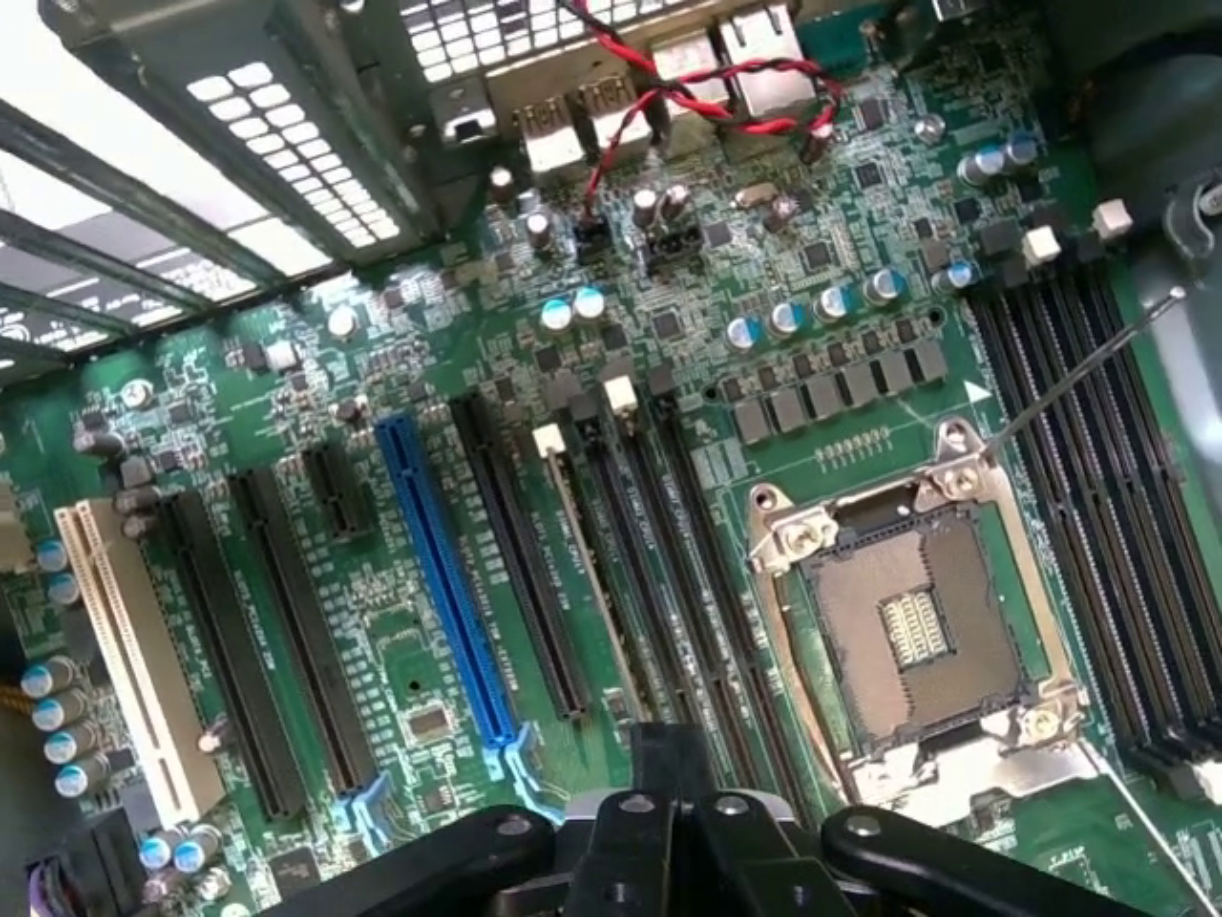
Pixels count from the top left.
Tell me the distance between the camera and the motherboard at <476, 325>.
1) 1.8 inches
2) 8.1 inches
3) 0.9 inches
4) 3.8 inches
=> 2
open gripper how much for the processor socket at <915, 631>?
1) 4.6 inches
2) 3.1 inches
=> 2
